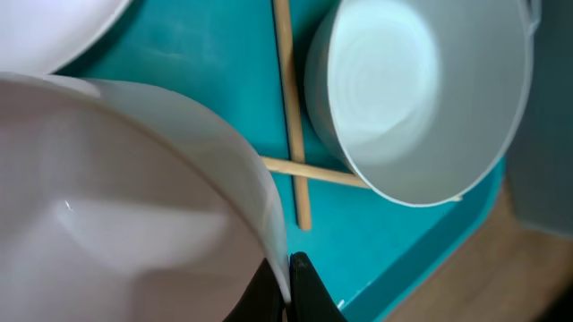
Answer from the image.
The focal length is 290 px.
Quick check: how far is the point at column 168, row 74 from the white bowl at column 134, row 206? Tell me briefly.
6 centimeters
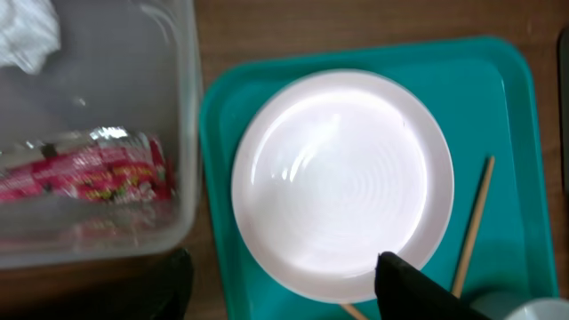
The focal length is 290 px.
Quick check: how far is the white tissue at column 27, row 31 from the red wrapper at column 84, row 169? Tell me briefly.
11 centimeters
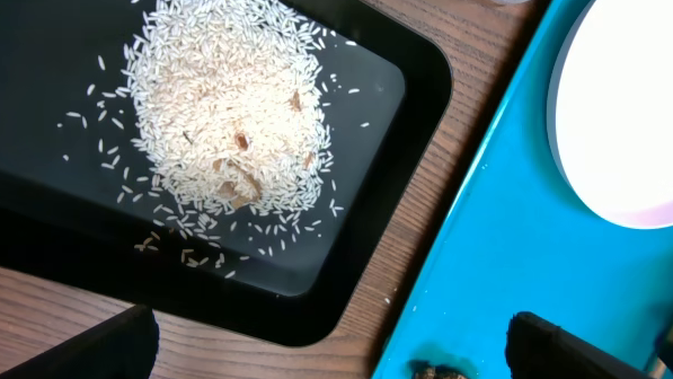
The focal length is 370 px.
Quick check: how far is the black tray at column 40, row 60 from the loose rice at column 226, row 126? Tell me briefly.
10 centimeters
